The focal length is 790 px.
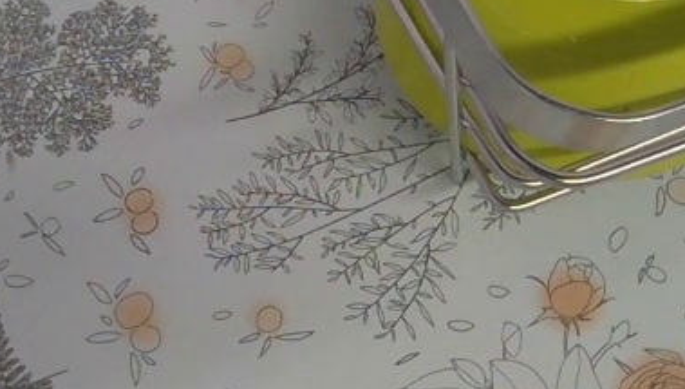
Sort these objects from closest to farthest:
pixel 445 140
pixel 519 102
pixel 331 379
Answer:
1. pixel 519 102
2. pixel 331 379
3. pixel 445 140

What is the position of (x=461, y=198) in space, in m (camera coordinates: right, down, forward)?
(0.036, 0.001, 0.258)

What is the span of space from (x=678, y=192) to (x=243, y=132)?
0.14m

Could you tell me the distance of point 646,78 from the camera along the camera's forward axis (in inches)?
7.91

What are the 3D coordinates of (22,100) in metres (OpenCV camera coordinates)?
(-0.115, -0.034, 0.267)

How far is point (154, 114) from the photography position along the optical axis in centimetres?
26.6

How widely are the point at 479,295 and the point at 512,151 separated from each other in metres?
0.06

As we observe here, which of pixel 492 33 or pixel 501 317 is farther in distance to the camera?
pixel 501 317

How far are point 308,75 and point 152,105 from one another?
0.180 ft

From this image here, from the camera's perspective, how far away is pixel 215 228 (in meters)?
0.25

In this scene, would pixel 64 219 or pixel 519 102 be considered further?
pixel 64 219

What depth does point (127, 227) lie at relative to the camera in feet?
0.83

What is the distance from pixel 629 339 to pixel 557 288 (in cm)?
2.3

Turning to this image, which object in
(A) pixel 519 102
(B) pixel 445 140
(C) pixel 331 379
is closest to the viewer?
(A) pixel 519 102

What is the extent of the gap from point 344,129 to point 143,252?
0.08 m

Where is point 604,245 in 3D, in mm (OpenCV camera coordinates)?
(76, 15, 254)

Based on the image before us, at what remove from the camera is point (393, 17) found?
0.744 ft

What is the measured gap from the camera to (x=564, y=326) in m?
0.25

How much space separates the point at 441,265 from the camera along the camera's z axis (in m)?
0.25

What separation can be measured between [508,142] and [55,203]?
147 mm

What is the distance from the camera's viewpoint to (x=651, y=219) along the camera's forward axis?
0.845 ft

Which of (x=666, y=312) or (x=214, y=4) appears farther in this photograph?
(x=214, y=4)

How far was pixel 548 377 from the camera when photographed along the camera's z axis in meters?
0.24
